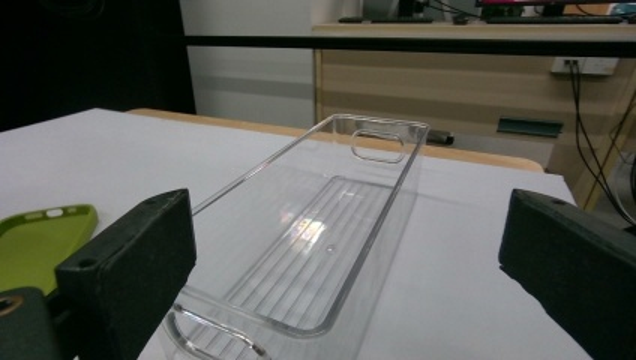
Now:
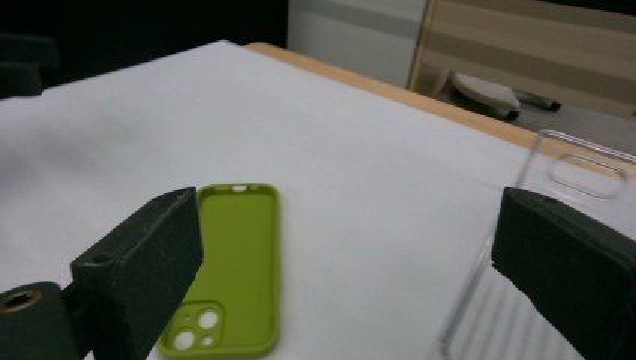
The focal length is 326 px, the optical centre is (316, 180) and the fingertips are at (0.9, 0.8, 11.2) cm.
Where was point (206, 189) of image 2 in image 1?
[11, 218]
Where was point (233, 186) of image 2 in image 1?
[46, 211]
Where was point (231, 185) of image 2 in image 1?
[44, 210]
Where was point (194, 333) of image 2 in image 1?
out of view
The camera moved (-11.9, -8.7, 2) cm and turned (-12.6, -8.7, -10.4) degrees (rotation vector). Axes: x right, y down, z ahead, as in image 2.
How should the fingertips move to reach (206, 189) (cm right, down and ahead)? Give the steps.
Match in image 1: (11, 218)
Lens distortion: small
Without the rotation = (11, 218) rotated by (12.6, 8.7, 10.4) degrees = (93, 100)
Shift in x = 93 - 206 = -113 px
Pixels from centre = 93 - 316 = -223 px
Depth = (focal length * move right - pixels from centre * move ahead) / shift = (326 * (-11.9) - (-223) * 2) / (-113) = (-3879.4 - (-446)) / (-113) = -3433.4 / (-113) = 30.4 cm
Right of the camera = (x - centre x) * depth / focal length = (206 - 316) * 30.4 / 326 = -10.3 cm
Down from the camera = (y - centre y) * depth / focal length = (189 - 180) * 30.4 / 326 = 0.8 cm
Offset = (right, down, depth) - fingertips = (-10.3, 0.8, 30.4) - (0.9, 0.8, 11.2) = (-11.2, 0.0, 19.2) cm
Between the fingers? no
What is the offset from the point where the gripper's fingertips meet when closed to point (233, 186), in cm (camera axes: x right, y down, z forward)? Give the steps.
Match in image 1: (46, 211)
Lens distortion: small
Without the rotation = (46, 211) rotated by (12.6, 8.7, 10.4) degrees = (122, 99)
Shift in x = 122 - 233 = -111 px
Pixels from centre = 122 - 316 = -194 px
Depth = (focal length * move right - pixels from centre * move ahead) / shift = (326 * (-11.9) - (-194) * 2) / (-111) = (-3879.4 - (-388)) / (-111) = -3491.4 / (-111) = 31.5 cm
Right of the camera = (x - centre x) * depth / focal length = (233 - 316) * 31.5 / 326 = -8.0 cm
Down from the camera = (y - centre y) * depth / focal length = (186 - 180) * 31.5 / 326 = 0.6 cm
Offset = (right, down, depth) - fingertips = (-8.0, 0.6, 31.5) - (0.9, 0.8, 11.2) = (-8.9, -0.2, 20.3) cm
Between the fingers? no
